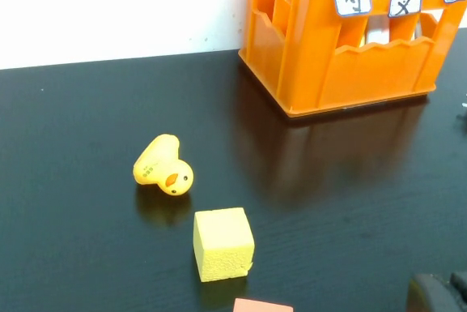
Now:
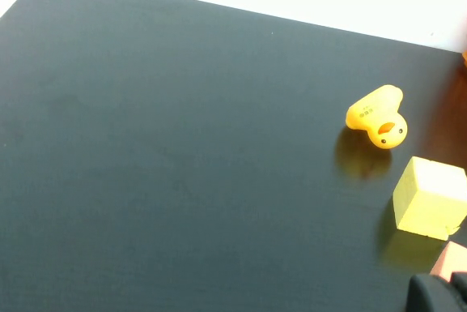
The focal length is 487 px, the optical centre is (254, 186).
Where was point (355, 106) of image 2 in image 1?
[137, 166]
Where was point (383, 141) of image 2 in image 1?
[173, 191]
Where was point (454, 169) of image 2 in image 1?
[234, 213]
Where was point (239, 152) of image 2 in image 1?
[29, 260]
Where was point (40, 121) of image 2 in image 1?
out of view
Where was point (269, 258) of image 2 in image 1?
out of view
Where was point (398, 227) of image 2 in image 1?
[202, 280]
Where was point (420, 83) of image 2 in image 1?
[204, 99]
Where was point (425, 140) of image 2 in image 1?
[217, 167]
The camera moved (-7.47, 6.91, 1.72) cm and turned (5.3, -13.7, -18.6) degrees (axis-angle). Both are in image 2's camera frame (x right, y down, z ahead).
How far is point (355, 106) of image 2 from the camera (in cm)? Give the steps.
Match in image 1: (137, 166)
Lens distortion: small
Without the rotation = (137, 166) rotated by (-5.3, 13.7, 18.6) degrees = (259, 194)
Disparity in x = 259 - 355 = -96 px
Pixels from centre = 259 - 254 = 5 px
Depth = (focal length · move right - pixels from centre · move ahead) / disparity = (487 · (-7.47) - 5 · 1.72) / (-96) = (-3637.89 - 8.6) / (-96) = -3646.49 / (-96) = 38.0 cm
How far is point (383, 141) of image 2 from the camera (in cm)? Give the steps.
Match in image 1: (173, 191)
Lens distortion: small
Without the rotation = (173, 191) rotated by (-5.3, 13.7, 18.6) degrees = (284, 228)
Disparity in x = 284 - 383 = -99 px
Pixels from centre = 284 - 254 = 30 px
Depth = (focal length · move right - pixels from centre · move ahead) / disparity = (487 · (-7.47) - 30 · 1.72) / (-99) = (-3637.89 - 51.6) / (-99) = -3689.49 / (-99) = 37.3 cm
